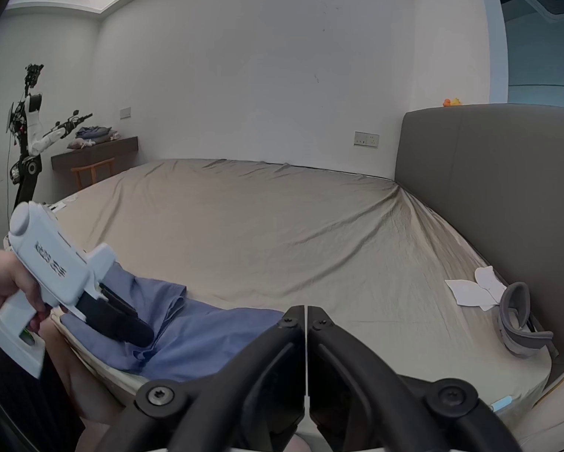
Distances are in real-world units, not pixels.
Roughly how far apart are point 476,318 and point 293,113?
4.838 ft

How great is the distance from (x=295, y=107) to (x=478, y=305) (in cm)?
146.3

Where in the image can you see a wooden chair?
(93, 172)

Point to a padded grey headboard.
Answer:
(529, 204)

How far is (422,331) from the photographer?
0.931ft

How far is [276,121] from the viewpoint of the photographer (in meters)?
1.377

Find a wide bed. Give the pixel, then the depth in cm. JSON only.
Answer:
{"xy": [259, 227], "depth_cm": 62.3}

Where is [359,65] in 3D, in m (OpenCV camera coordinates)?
(0.495, -1.101, 1.092)

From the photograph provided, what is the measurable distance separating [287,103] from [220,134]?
0.555 m

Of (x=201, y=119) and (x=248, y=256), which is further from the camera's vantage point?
(x=201, y=119)

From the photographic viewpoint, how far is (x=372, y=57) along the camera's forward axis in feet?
3.423

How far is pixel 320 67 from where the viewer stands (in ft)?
3.781

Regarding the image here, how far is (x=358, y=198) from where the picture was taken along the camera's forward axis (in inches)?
35.25

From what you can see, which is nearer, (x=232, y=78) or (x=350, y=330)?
(x=350, y=330)

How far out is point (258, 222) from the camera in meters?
0.659

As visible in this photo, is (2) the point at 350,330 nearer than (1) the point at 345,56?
Yes

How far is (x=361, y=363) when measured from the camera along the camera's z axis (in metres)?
0.058

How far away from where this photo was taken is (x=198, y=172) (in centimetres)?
121.8

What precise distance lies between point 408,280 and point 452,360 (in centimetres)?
21.4

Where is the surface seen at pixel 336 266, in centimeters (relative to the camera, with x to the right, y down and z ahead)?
(12.3, 9.3, 46.4)
